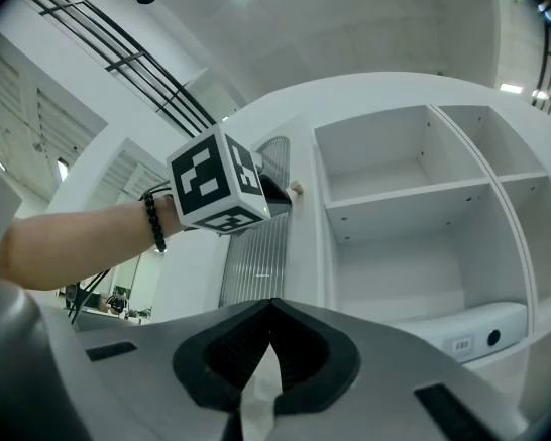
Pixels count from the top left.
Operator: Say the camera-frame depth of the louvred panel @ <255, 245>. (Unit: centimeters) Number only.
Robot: 34.0
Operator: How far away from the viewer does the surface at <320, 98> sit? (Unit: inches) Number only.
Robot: 41.4
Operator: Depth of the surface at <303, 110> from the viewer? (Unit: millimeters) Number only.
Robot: 1064
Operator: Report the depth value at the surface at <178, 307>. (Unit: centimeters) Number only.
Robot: 75.5
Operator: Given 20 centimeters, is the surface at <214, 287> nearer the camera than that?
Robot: no
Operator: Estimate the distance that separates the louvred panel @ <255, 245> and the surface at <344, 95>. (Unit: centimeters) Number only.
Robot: 129.9
